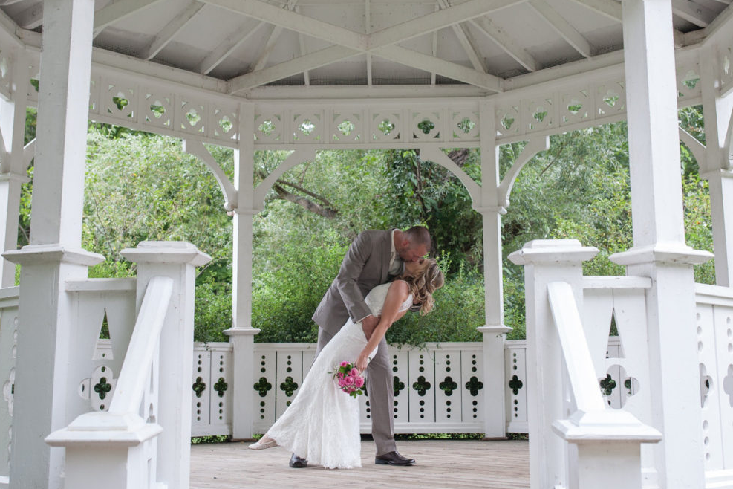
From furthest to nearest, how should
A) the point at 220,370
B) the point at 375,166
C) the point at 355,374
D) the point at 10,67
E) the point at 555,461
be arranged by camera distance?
the point at 375,166 → the point at 220,370 → the point at 10,67 → the point at 355,374 → the point at 555,461

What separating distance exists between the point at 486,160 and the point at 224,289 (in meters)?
8.78

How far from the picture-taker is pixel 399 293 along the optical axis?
5.15 metres

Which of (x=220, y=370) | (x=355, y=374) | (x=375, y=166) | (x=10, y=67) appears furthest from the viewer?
(x=375, y=166)

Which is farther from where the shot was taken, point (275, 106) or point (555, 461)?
point (275, 106)

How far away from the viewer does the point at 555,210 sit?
48.0 feet

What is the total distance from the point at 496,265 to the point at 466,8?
271cm

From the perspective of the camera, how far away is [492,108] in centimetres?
784

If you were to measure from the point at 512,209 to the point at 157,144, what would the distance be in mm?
7407

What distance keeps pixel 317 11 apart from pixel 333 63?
745mm

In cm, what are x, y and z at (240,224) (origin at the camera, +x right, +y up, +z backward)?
(-125, 20, -786)

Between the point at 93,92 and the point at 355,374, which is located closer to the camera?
the point at 355,374

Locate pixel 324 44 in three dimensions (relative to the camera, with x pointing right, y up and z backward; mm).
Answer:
(-406, 1957, -7677)

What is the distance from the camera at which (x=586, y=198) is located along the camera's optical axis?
14.9 metres

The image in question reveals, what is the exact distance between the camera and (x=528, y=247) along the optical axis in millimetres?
3434

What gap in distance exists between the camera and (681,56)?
21.4 ft

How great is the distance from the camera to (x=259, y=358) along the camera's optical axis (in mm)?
7943

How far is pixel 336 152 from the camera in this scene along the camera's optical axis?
1606 cm

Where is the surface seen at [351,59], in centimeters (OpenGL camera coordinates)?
(-14, 181, -768)

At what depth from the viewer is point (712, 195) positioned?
20.8 ft

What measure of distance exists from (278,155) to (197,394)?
9.05m

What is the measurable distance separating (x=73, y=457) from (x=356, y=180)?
1250 cm

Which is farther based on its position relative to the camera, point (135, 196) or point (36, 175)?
point (135, 196)
